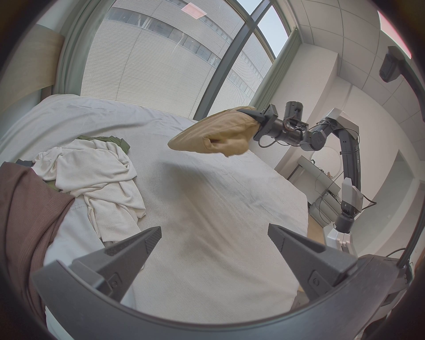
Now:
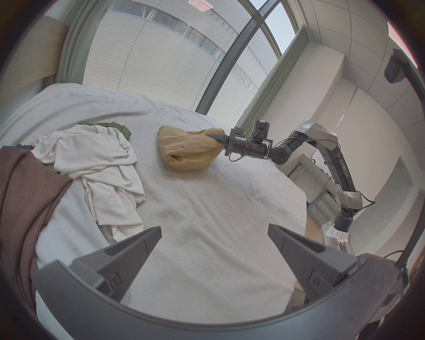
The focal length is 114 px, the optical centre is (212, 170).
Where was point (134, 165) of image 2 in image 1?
[134, 179]
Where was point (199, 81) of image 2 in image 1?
[195, 89]
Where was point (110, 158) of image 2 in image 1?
[110, 175]
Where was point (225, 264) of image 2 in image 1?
[226, 274]
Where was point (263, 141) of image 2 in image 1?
moved
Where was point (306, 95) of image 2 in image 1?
[302, 97]
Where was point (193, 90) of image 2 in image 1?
[190, 98]
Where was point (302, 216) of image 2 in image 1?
[303, 219]
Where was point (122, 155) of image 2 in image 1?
[122, 171]
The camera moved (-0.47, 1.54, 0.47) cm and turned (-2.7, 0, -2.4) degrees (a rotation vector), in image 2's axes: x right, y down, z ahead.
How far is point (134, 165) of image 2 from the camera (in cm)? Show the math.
Match in image 1: (134, 179)
Lens distortion: too large to triangulate
Depth by eye: about 24.5 cm
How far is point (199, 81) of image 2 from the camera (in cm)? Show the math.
Match in image 1: (195, 89)
Lens distortion: too large to triangulate
Depth by eye: about 116.2 cm
